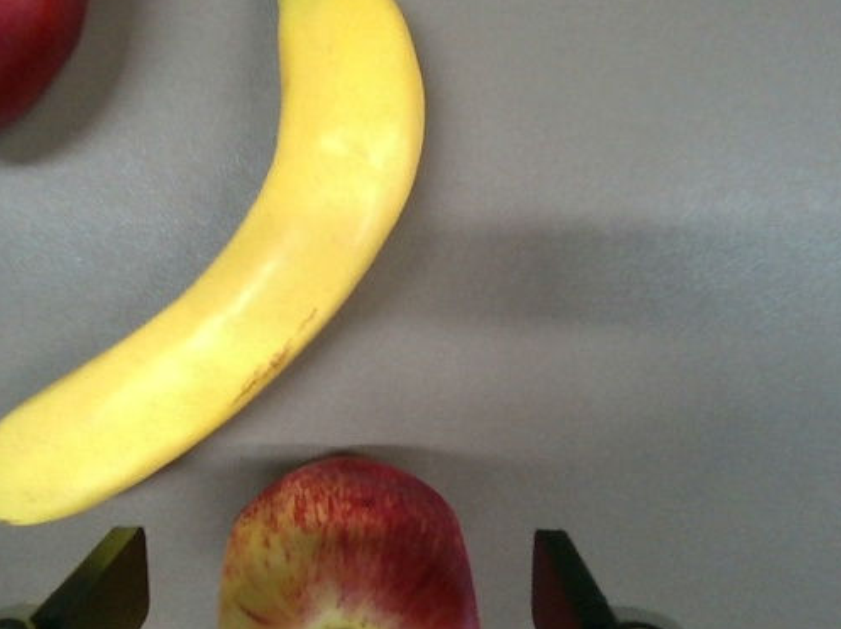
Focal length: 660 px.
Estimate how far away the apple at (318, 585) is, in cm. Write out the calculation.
True size ≈ 6.1 cm
Opposite edges: (220, 585), (472, 585)
Size in pixels = 472 − 220 = 252 px
Depth = focal length × true size ÷ size in pixels = 660 × 6.1 ÷ 252 = 16.0 cm
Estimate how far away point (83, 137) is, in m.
0.20
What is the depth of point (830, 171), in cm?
19.6
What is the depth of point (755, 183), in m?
0.20
